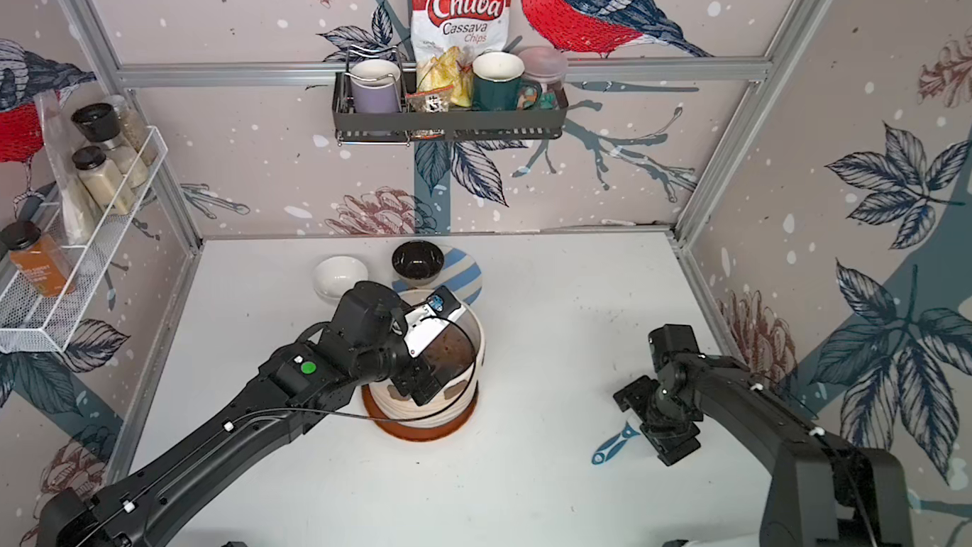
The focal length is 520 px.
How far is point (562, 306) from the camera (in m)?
1.10
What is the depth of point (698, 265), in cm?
123.3
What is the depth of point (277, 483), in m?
0.91
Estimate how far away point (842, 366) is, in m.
0.83
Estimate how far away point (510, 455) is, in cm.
89.0
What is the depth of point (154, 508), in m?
0.42
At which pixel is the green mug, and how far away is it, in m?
(494, 83), 0.811 m
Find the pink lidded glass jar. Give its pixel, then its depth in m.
(550, 76), 0.850 m
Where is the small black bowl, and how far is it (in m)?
(417, 260), 1.137 m
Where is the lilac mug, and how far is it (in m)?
(376, 81), 0.800 m
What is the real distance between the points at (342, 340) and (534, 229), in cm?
83.4
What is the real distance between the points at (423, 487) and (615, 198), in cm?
80.5
